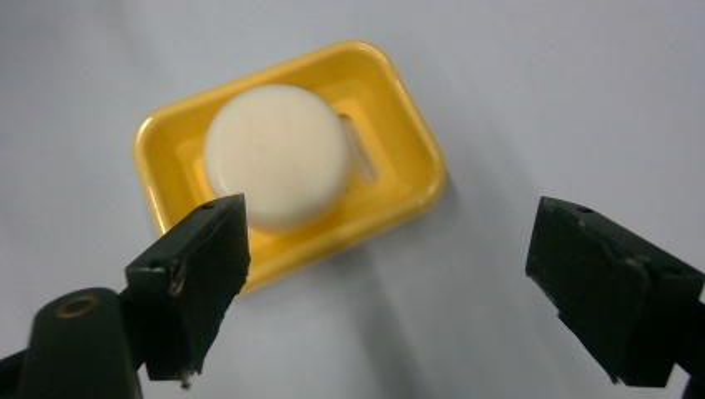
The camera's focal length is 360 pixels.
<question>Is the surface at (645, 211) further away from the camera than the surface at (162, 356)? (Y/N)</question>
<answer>Y</answer>
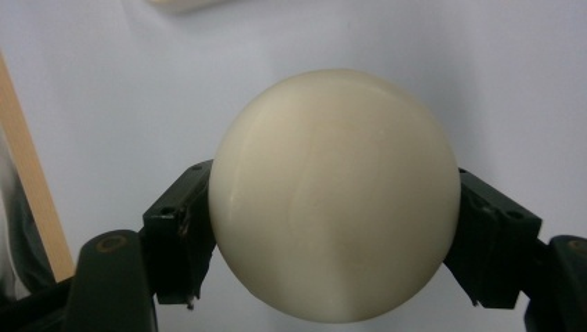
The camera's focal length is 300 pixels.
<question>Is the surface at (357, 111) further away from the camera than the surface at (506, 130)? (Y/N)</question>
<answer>N</answer>
